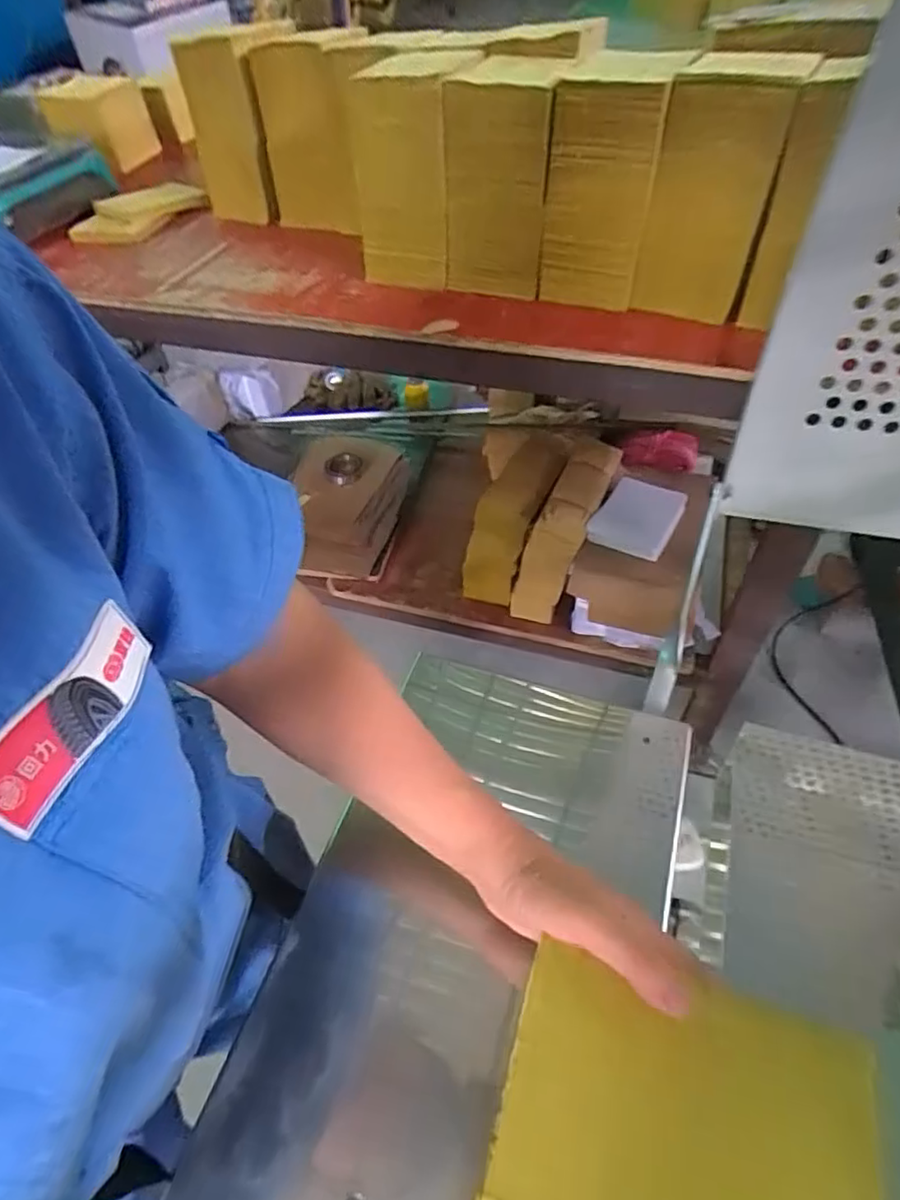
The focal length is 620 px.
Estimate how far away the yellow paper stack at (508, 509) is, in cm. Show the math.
Endpoints: (541, 431), (474, 600)
Physical size ≈ 33.3 cm
Apparent size = sqrt((541 - 474)^2 + (600 - 431)^2) = 182 px
Distance = focal length * physical size / apparent size = 620 * 33.3 / 182 = 113.4 cm
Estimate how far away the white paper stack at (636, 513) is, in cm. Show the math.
Endpoints: (600, 506), (675, 531)
Physical size ≈ 12.8 cm
Apparent size = sqrt((675 - 600)^2 + (531 - 506)^2) = 79 px
Distance = focal length * physical size / apparent size = 620 * 12.8 / 79 = 100.5 cm
